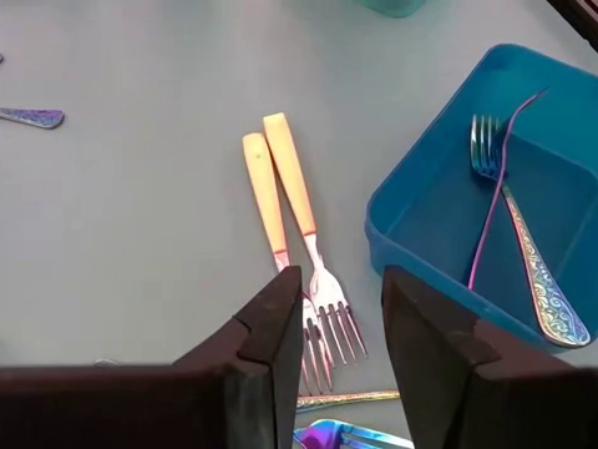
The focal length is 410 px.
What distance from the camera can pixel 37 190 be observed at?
12.63 inches

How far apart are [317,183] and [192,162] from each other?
0.338 feet

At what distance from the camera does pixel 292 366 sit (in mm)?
80

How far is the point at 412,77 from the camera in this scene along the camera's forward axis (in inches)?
14.27

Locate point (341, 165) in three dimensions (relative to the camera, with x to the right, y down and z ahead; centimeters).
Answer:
(3.4, -4.7, 32.0)

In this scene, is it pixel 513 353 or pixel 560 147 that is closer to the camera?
pixel 513 353

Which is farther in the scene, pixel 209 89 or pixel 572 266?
pixel 209 89

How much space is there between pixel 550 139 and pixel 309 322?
23.3 centimetres

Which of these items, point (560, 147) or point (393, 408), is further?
point (560, 147)

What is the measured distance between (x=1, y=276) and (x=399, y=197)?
28.5 cm

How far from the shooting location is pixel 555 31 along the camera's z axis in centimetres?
38.2

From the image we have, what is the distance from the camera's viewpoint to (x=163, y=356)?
0.254 meters

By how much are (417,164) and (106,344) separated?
9.27 inches

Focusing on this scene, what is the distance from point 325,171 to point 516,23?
257 millimetres

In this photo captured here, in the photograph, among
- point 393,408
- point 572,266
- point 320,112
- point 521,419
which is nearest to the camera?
point 521,419

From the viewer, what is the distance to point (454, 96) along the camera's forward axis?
271 millimetres

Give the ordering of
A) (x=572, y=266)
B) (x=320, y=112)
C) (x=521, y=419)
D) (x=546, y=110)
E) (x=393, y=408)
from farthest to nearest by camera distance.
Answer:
(x=320, y=112) → (x=546, y=110) → (x=572, y=266) → (x=393, y=408) → (x=521, y=419)

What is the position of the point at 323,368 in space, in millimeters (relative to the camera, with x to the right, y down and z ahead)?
(15, 87, 245)

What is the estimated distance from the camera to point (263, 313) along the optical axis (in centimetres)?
7.7

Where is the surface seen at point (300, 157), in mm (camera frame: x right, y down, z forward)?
(1, -54, 325)

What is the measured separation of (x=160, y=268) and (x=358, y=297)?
13.9cm

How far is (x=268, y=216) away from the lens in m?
0.288

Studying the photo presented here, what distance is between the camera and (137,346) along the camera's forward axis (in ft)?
0.847
